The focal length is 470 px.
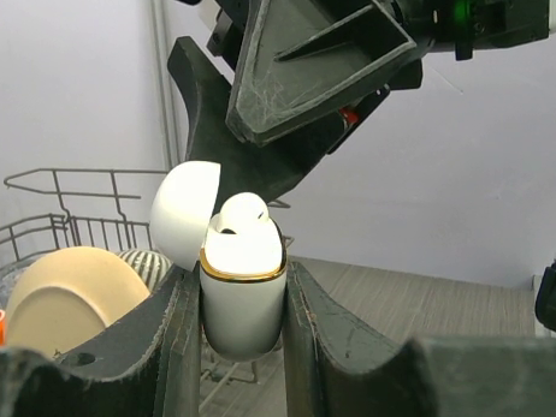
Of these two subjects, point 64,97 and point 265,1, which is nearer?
point 265,1

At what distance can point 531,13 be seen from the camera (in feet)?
0.944

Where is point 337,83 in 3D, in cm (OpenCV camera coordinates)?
(2.1, -4.4, 17.0)

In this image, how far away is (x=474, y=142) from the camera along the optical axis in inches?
30.55

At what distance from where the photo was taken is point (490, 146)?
0.768 m

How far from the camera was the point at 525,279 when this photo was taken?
0.798 meters

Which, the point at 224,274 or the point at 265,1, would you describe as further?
the point at 265,1

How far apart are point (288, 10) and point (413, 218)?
71.5cm

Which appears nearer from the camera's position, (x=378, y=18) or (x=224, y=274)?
(x=224, y=274)

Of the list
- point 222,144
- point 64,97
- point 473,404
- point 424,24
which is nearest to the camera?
point 473,404

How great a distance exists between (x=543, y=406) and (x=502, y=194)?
82.3 cm

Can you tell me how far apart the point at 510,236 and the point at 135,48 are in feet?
2.532

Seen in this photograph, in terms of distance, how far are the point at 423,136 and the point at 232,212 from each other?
73.4 centimetres

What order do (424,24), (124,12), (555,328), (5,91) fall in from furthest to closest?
(124,12), (5,91), (555,328), (424,24)

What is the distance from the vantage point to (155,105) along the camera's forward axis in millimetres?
996

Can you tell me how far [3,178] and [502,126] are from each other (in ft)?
2.552

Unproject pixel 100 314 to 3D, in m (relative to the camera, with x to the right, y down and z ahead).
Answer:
(-0.140, 0.084, 0.365)

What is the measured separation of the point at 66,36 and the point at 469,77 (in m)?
0.665

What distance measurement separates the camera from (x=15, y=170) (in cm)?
71.6

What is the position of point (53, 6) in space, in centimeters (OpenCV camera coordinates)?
(-36.8, -33.2, 75.4)

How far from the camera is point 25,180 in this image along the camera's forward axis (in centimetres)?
73.3

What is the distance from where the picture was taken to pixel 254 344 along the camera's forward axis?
11.9 cm

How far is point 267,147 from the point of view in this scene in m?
0.231
